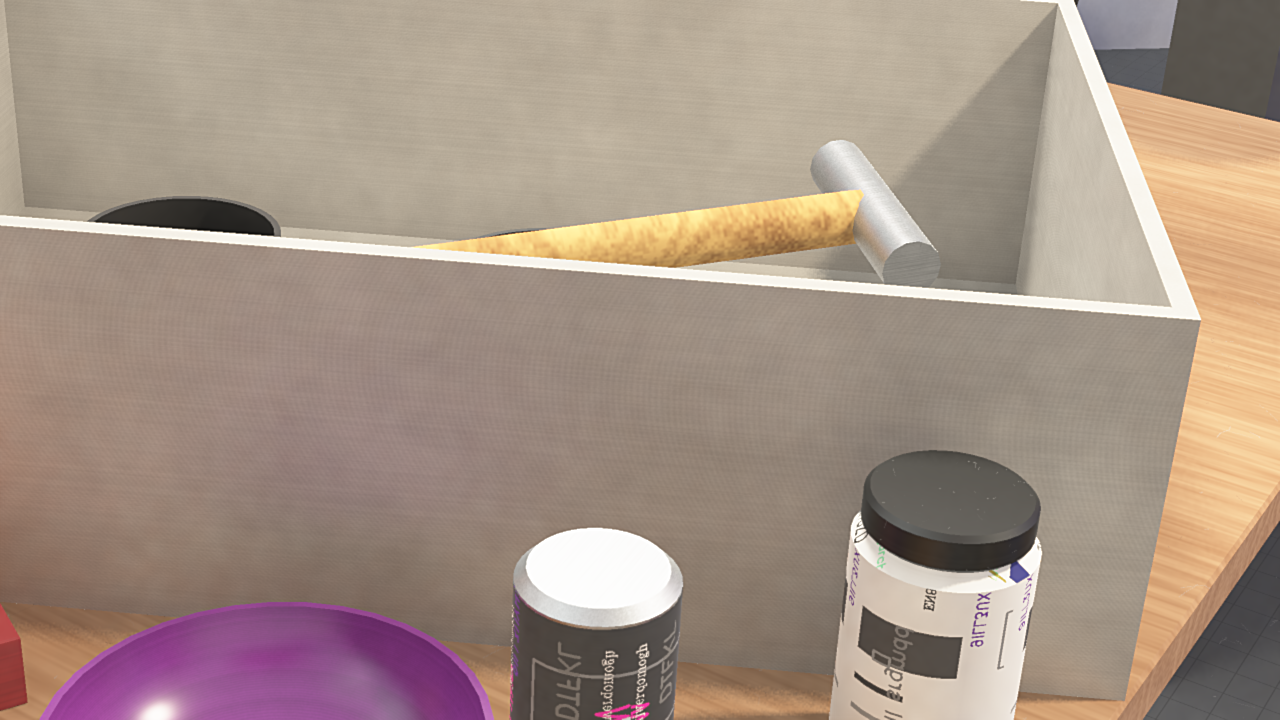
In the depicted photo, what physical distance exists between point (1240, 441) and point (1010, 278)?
192mm

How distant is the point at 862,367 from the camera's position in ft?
2.403

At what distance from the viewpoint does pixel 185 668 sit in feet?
2.426

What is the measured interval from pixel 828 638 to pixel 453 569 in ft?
0.499

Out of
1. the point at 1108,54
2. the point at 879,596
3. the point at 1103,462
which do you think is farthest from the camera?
the point at 1108,54

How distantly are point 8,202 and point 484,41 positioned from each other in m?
0.294

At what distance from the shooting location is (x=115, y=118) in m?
1.135

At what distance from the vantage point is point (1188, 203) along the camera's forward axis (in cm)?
127.0

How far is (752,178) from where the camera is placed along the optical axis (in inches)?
44.11

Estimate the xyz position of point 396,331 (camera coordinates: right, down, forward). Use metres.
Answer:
(-0.091, -0.011, 0.741)

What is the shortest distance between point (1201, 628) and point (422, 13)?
0.528 m

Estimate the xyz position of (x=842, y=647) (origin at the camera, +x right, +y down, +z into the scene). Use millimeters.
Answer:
(73, 104, 715)

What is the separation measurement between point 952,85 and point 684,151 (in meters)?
0.153

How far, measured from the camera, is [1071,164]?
3.195ft

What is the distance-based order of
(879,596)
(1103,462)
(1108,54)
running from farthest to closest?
(1108,54) > (1103,462) > (879,596)

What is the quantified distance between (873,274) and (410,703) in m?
0.494

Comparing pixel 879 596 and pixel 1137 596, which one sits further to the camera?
pixel 1137 596

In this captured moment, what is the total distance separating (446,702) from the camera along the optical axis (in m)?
0.725

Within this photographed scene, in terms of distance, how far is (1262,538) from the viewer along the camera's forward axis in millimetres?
949

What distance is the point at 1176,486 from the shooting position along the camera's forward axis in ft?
3.101

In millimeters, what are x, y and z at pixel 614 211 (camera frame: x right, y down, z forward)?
(-15, -86, 1136)

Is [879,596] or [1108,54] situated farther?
[1108,54]
